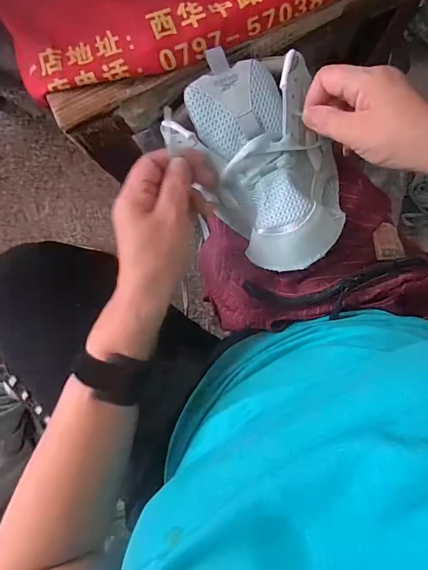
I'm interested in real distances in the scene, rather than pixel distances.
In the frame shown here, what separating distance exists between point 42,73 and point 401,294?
0.377 meters

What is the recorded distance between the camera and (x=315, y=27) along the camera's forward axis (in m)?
0.363

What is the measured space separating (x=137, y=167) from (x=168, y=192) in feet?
0.113

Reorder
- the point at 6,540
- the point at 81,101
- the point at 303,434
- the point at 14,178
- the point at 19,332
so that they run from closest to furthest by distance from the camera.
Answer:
the point at 303,434, the point at 6,540, the point at 81,101, the point at 19,332, the point at 14,178

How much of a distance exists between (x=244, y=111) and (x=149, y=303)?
180mm

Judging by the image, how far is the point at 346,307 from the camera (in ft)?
1.168

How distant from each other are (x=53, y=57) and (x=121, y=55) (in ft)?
0.200

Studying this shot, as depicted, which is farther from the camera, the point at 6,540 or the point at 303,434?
the point at 6,540

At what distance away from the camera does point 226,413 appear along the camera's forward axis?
30.8cm

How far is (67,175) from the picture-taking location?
2.710ft

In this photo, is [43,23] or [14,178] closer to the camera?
[43,23]

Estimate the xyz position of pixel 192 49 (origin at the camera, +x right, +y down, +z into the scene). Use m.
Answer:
(-0.018, -0.204, 0.329)

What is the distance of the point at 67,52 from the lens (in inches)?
13.37

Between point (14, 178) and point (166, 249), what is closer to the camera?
point (166, 249)

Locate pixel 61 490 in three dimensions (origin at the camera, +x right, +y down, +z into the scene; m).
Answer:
(-0.109, 0.147, 0.319)

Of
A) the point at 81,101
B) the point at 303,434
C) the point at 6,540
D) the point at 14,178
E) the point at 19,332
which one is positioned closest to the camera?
the point at 303,434

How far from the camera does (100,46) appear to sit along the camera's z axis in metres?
0.334

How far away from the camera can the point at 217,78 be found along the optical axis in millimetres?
330

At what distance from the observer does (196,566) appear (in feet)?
0.663

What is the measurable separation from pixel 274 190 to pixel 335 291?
107 millimetres

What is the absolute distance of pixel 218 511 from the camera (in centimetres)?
20.9

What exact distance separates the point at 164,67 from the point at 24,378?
0.327m

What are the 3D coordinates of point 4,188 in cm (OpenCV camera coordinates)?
(-41.8, -19.8, 82.7)
